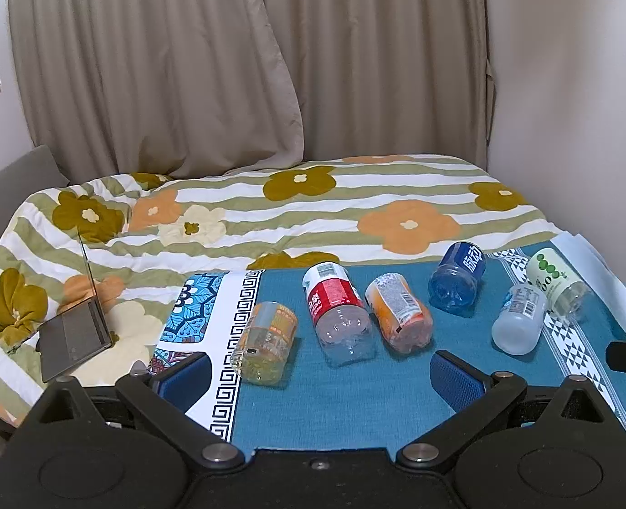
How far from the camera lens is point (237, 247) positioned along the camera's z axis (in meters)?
0.947

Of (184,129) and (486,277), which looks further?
(184,129)

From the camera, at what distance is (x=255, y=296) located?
1.586 feet

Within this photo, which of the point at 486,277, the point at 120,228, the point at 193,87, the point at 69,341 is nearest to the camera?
the point at 486,277

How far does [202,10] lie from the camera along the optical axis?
104.6cm

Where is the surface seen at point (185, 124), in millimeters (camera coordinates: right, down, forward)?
(-558, -575, 1347)

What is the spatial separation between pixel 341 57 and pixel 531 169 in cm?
89.1

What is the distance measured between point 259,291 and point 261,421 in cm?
21.0

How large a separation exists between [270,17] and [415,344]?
50.77 inches

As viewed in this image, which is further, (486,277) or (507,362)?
(486,277)

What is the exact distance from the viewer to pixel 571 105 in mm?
784

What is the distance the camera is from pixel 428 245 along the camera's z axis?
0.850m

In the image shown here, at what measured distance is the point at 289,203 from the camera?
1103 mm

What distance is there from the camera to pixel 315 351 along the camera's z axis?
15.32 inches

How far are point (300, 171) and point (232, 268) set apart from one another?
549 millimetres

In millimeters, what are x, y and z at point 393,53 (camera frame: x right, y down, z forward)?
(336, -870, 1251)

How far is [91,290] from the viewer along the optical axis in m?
0.829

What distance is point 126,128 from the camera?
1311mm

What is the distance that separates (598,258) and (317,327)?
459mm

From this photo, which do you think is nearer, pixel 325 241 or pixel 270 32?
pixel 325 241

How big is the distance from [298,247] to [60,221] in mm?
853

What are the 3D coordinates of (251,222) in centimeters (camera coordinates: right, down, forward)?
(-19.2, -9.9, 104.8)

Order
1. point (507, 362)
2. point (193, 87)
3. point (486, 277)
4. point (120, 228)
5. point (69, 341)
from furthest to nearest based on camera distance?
point (193, 87)
point (120, 228)
point (69, 341)
point (486, 277)
point (507, 362)
